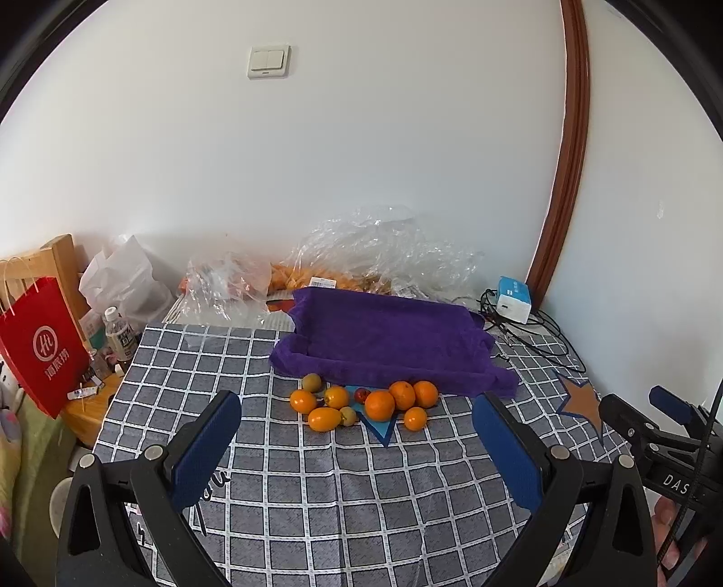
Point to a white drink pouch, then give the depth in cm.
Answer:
no white drink pouch in this image
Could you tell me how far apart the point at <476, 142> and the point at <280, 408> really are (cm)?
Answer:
about 69.2 cm
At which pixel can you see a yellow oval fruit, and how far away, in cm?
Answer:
<323, 419>, 31.7 cm
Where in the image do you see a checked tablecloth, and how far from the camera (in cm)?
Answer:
<353, 487>, 26.2 cm
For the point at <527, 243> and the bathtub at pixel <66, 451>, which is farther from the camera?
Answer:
not in this picture
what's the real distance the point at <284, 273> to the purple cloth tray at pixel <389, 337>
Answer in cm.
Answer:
about 27.3 cm
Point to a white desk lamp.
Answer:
not in view
